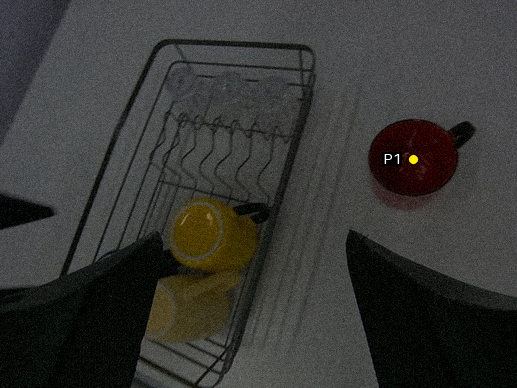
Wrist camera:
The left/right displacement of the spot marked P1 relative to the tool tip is twenty centimetres right.
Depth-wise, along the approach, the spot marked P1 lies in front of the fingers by twenty-one centimetres.
